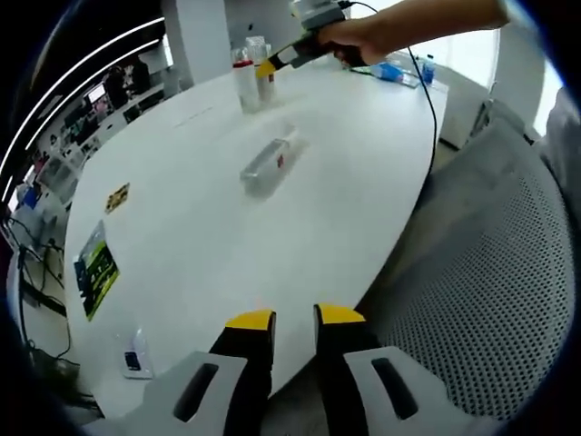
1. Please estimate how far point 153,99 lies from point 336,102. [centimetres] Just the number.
248.4
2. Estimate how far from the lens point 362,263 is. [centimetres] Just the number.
17.1
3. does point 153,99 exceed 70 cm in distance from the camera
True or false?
true
